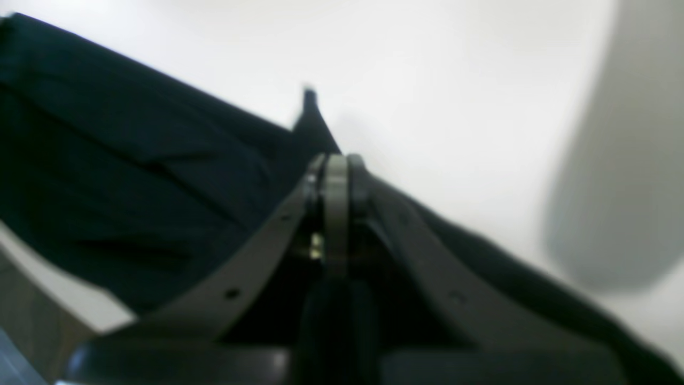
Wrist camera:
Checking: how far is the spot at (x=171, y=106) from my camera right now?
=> 23.4 centimeters.
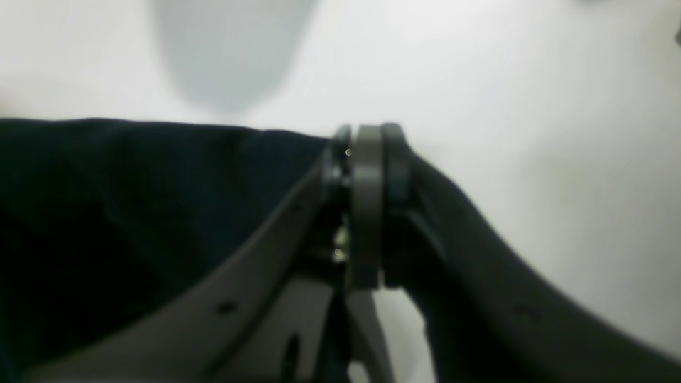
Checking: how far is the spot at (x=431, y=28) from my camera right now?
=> 19.3 centimeters.
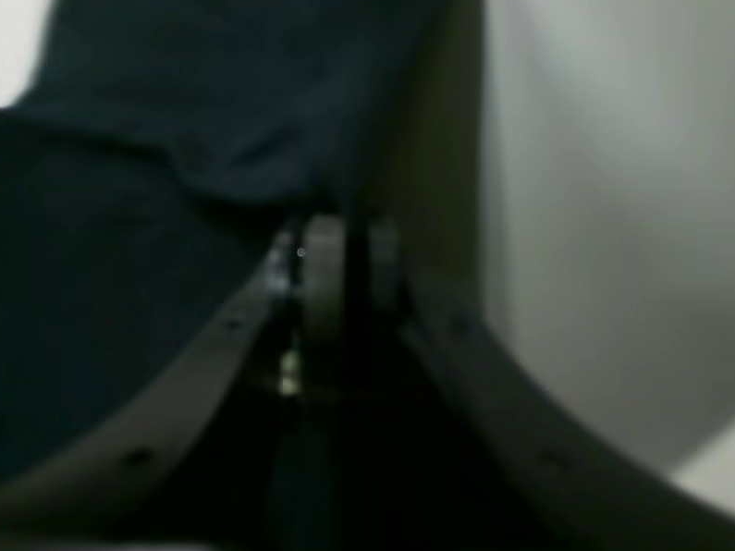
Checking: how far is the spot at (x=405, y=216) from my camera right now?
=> 16.8 centimeters.
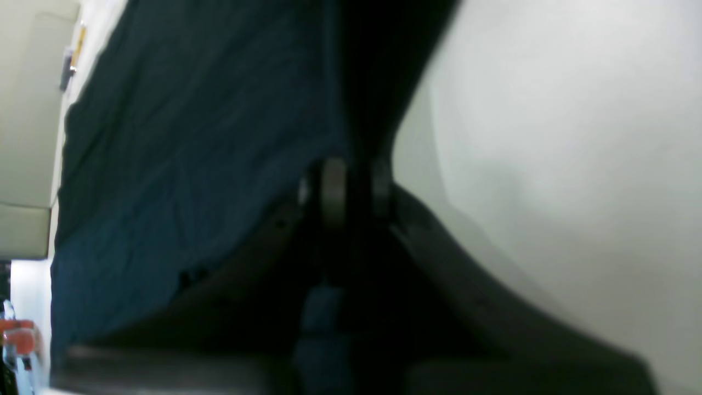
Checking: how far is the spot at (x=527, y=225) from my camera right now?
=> 9.3 centimeters.
